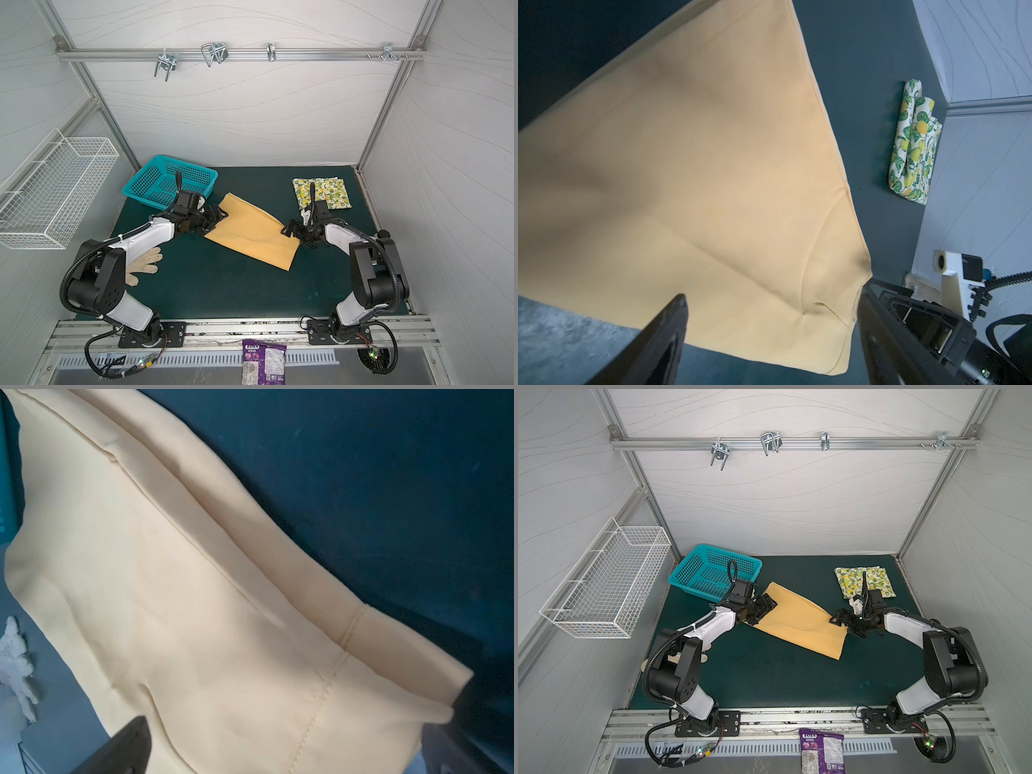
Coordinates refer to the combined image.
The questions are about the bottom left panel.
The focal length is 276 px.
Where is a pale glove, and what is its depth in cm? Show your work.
Location: (12, 668)
Edge pixels: (3, 635), (31, 722)
Size in pixels = √((31 - 3)² + (722 - 635)²) = 91 px
Actual size ≈ 14.9 cm
Depth = focal length · actual size / size in pixels = 276 · 14.9 / 91 = 45.2 cm
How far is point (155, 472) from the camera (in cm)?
14.8
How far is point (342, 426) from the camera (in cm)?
10.5
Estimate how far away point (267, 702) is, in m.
0.129
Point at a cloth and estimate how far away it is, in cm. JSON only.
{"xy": [178, 570], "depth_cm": 14.9}
